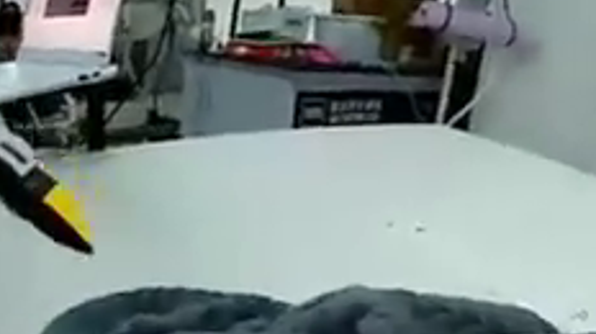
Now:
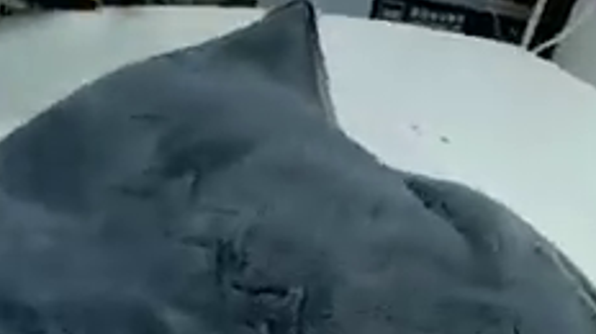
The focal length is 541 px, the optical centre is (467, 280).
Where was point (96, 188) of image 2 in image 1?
[184, 317]
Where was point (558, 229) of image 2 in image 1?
[524, 283]
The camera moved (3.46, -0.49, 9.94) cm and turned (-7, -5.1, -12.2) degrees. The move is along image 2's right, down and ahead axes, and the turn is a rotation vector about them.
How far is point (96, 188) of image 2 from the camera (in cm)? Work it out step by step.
Same point in image 1: (184, 317)
Lens distortion: too large to triangulate
Depth by eye ≈ 21.3 cm
